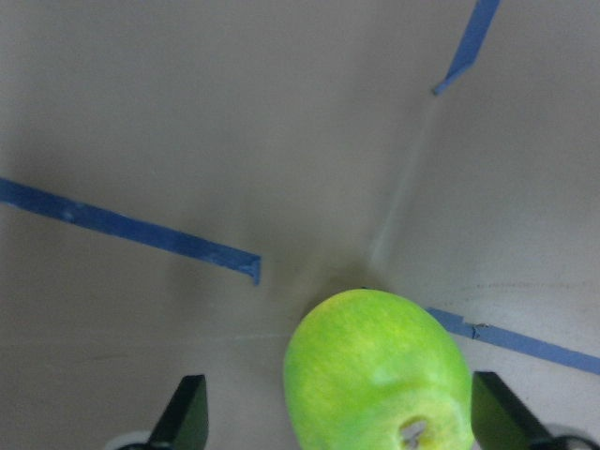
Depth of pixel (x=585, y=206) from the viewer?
220 mm

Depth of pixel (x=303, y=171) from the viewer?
192 mm

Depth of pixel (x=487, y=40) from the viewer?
192 mm

